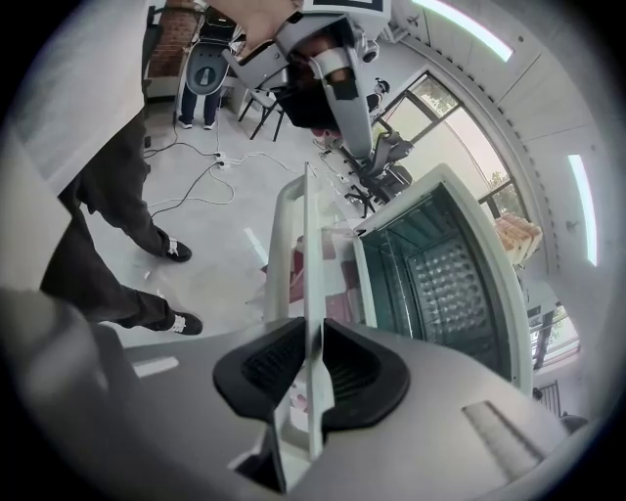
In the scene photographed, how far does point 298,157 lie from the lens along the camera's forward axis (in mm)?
1821

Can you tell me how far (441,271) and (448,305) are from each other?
0.101 metres

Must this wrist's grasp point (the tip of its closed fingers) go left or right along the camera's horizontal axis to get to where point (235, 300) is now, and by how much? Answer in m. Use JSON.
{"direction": "left", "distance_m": 0.465}

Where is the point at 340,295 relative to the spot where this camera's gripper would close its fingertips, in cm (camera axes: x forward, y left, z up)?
(17.8, -5.6, -4.7)

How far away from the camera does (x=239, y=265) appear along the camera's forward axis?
0.866m

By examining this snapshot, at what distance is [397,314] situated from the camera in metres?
0.243

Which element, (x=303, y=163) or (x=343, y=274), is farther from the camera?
(x=303, y=163)

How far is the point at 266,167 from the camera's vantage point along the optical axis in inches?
54.35

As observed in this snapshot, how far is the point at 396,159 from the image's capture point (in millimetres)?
2118

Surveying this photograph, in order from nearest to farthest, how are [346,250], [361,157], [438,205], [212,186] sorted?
1. [361,157]
2. [438,205]
3. [346,250]
4. [212,186]

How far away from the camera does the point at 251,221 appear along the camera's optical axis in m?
1.049

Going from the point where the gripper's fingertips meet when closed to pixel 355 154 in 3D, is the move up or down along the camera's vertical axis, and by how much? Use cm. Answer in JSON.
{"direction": "up", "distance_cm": 14.7}

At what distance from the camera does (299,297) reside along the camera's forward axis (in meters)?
0.248

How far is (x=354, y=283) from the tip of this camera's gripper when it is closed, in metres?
0.229

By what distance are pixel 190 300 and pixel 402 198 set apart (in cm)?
100.4

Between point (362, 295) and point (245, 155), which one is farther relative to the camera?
point (245, 155)

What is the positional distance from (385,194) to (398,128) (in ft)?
6.455

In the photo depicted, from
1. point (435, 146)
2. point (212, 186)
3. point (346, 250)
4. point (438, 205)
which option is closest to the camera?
point (438, 205)

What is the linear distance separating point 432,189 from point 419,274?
11.74 inches

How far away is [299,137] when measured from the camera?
2.102 m

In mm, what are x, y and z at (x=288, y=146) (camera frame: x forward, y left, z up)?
(1800, 389, 1366)

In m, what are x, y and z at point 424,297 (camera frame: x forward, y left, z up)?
(0.374, -0.326, -0.160)

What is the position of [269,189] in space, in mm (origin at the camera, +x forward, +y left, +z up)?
(1287, 434, 517)

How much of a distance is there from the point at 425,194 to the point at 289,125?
2.791m

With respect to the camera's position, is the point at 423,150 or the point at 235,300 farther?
the point at 423,150

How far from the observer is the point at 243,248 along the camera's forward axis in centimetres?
92.7

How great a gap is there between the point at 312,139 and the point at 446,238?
9.157 ft
